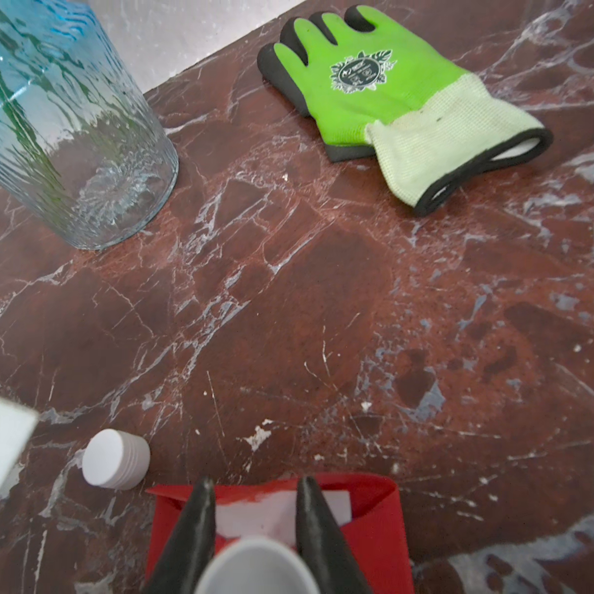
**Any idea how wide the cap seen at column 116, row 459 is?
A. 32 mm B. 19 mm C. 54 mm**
A

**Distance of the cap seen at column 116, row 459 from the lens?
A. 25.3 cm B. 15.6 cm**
B

